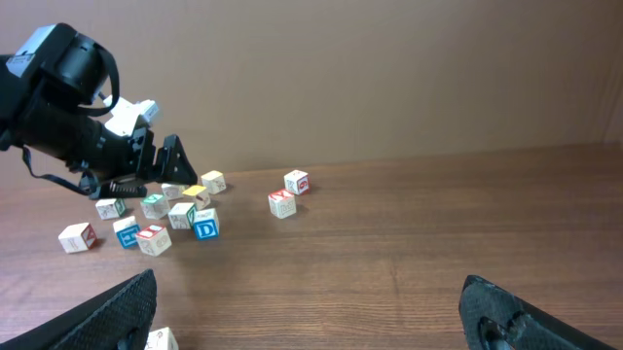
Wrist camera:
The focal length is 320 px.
Question: Euclidean distance, fingertips → the pale block @ (152, 237)? Round it. Don't use digits.
Answer: fifteen inches

Question: What's the remaining forward stroke to the blue-marked cube @ (206, 219)? Round it. Don't use digits.
Answer: twelve inches

Question: Which way to the blue-marked cube @ (206, 219) from the tool tip, left or right?
Answer: left

